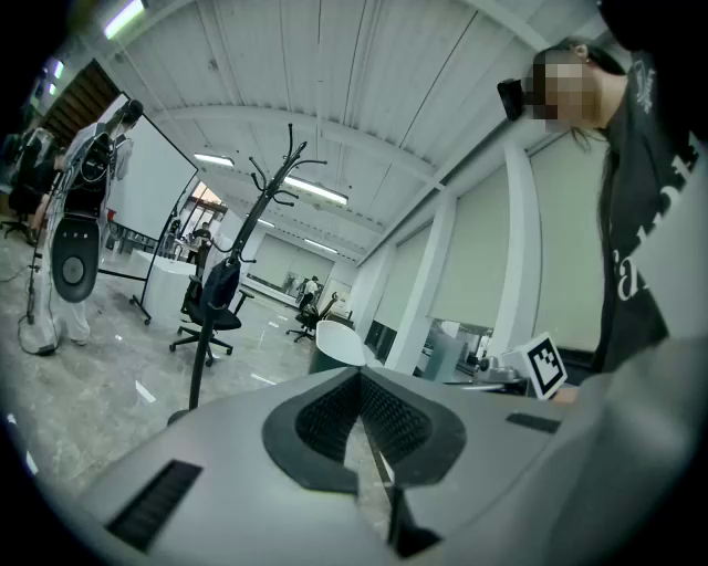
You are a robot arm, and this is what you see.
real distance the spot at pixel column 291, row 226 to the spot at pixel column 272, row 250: 90cm
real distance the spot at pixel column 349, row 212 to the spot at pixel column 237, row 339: 320cm
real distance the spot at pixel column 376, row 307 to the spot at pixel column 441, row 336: 183cm
